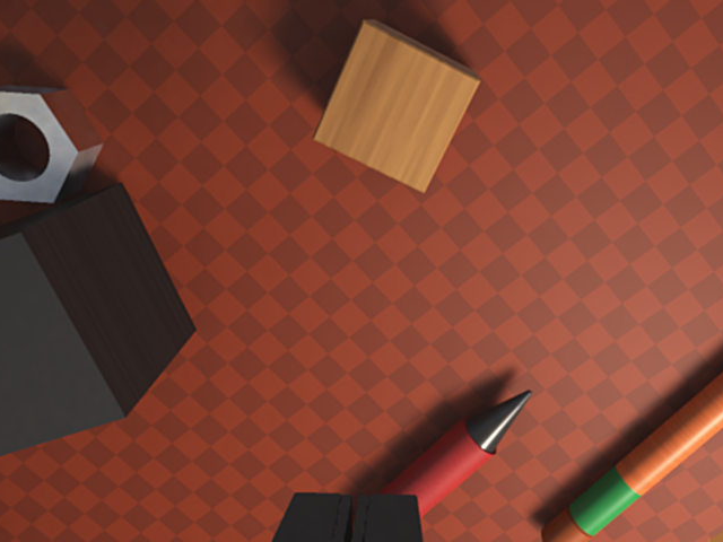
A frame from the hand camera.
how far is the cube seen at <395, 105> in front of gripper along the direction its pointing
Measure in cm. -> 6.6
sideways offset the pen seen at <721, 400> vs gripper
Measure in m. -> right 0.089
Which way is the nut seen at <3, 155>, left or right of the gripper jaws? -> left
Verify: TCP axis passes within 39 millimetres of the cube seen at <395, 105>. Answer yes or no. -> No.
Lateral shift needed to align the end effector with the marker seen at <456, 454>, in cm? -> right 1.8
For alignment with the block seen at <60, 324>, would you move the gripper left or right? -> left
